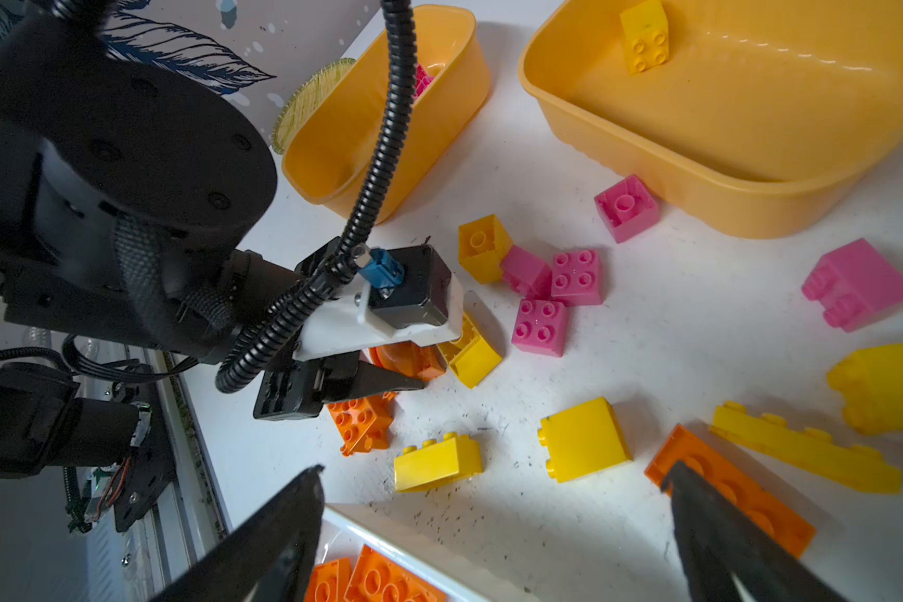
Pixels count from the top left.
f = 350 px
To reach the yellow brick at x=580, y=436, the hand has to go right.
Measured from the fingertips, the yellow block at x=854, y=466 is 0.155 m away.
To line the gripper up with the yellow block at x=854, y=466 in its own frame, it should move 0.147 m to the right and 0.039 m down.
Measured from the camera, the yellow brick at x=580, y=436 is 0.189 m away.
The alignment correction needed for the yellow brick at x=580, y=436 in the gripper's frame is 0.046 m to the right and 0.066 m down.
